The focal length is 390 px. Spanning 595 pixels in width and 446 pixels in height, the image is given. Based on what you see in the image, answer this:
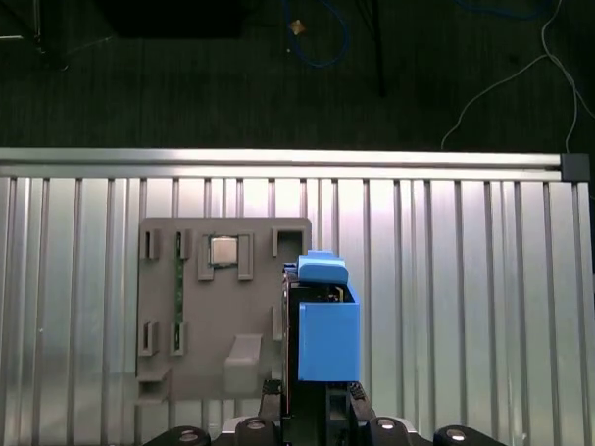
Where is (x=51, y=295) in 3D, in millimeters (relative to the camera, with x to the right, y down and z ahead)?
(-295, 87, 456)

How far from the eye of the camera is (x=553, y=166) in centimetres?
50.7

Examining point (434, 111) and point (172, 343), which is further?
point (434, 111)

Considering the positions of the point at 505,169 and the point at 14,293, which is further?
the point at 505,169

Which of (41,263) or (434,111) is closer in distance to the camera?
(41,263)

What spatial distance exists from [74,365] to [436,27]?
146.5 centimetres

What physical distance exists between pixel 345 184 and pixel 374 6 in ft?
3.089

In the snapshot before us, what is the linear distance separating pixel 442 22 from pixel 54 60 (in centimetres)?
133.2

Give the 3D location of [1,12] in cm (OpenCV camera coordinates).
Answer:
(-85.3, -60.7, 110.2)

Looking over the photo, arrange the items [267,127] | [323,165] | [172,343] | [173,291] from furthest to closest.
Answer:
[267,127] > [323,165] > [173,291] > [172,343]

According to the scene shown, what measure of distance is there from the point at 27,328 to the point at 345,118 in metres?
1.099

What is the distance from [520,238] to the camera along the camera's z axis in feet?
1.635

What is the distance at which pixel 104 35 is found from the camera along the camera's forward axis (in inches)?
51.01

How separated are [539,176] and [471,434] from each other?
0.494m

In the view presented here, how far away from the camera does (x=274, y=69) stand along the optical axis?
4.293ft

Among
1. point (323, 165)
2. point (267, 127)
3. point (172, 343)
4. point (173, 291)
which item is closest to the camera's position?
point (172, 343)

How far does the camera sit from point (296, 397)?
130 mm

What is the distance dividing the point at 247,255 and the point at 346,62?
1071mm

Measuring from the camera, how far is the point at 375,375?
473 mm

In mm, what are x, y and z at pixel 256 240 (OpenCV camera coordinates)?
(-50, 21, 469)

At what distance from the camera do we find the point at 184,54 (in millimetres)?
1298

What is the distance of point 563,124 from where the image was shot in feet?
4.496

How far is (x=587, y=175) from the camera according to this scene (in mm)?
506
